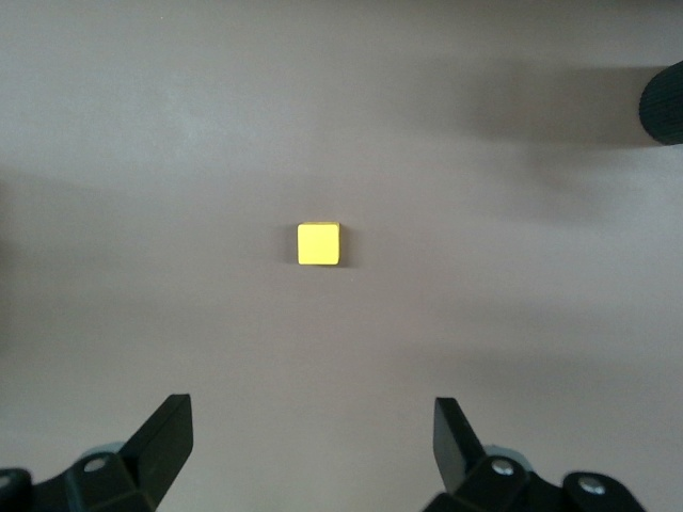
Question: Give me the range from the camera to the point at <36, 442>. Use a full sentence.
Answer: The point at <36, 442> sits 24.6 in from the camera.

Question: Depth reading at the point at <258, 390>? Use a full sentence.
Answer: The range from the camera to the point at <258, 390> is 23.2 in.

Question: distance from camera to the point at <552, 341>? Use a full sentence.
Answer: The camera's distance to the point at <552, 341> comes out to 21.8 in.

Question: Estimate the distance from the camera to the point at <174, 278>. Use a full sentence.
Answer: The z-distance from the camera to the point at <174, 278> is 22.6 in.

